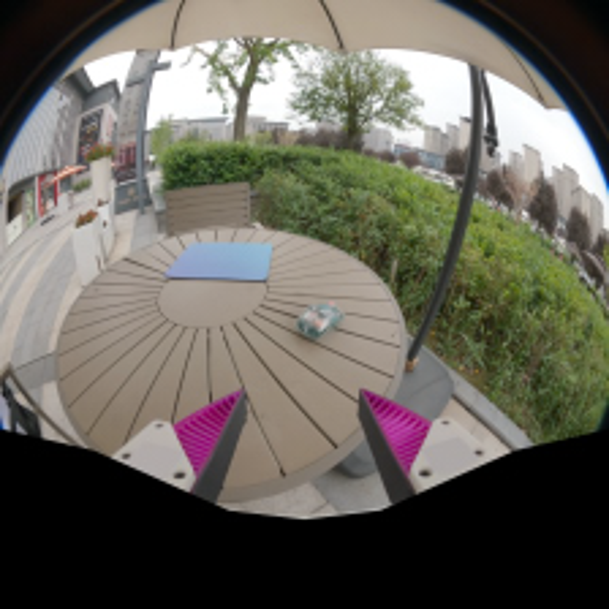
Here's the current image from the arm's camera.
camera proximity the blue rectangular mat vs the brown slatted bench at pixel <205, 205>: the blue rectangular mat
